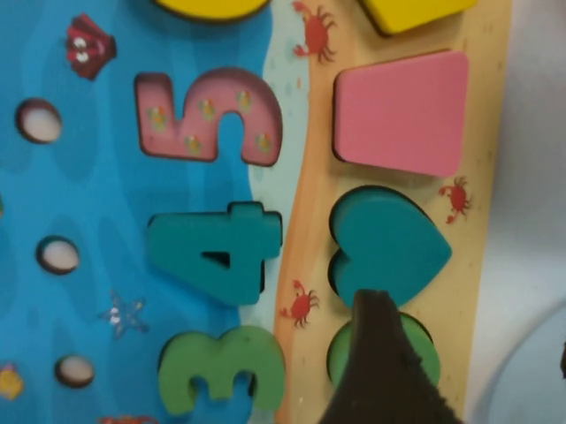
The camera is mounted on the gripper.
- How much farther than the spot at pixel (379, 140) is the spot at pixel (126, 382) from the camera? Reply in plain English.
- Approximately 2.9 centimeters.
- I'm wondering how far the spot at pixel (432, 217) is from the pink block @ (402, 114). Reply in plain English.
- The distance is about 3.6 centimeters.
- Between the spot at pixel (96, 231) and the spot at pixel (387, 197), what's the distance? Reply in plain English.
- Just about 8.6 centimeters.
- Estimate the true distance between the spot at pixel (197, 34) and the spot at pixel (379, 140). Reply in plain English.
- I get 5.7 centimeters.
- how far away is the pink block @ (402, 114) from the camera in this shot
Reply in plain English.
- 14.5 centimeters.
